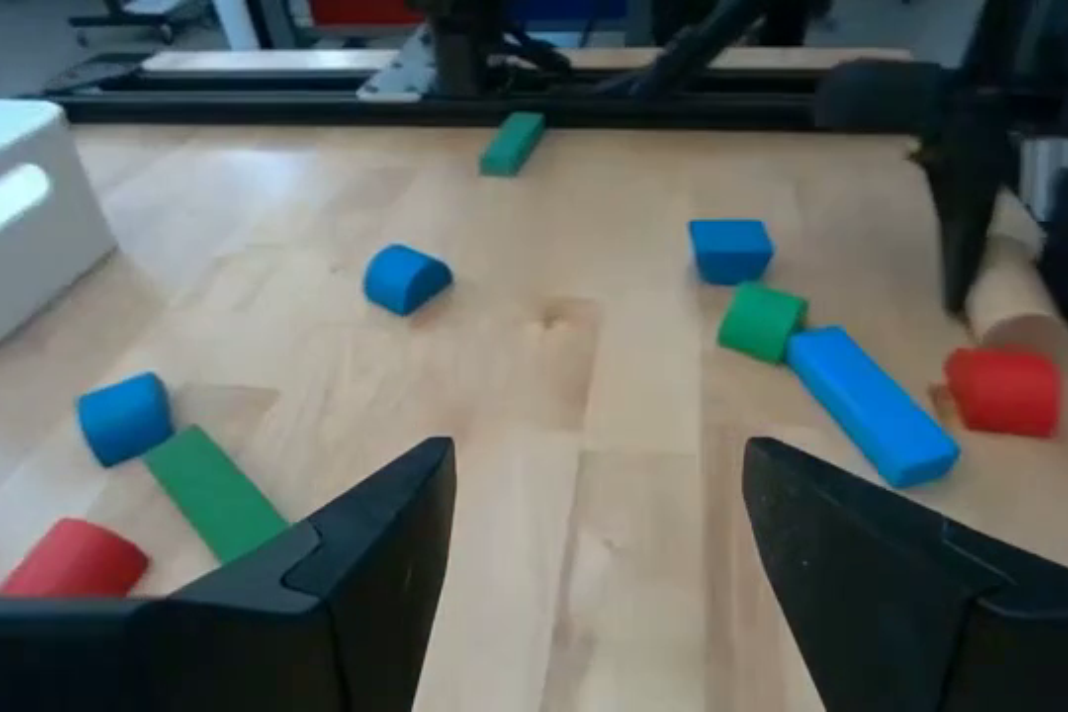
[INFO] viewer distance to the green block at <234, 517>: 23 cm
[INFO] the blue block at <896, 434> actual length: 8 cm
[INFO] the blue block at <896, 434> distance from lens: 23 cm
